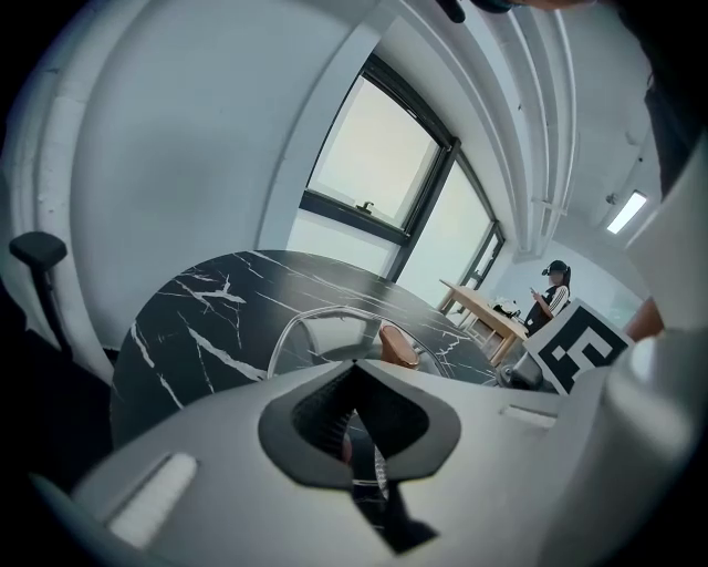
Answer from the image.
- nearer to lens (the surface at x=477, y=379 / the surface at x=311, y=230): the surface at x=477, y=379
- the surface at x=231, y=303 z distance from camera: 23.5 centimeters
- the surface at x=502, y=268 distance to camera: 246.0 centimeters
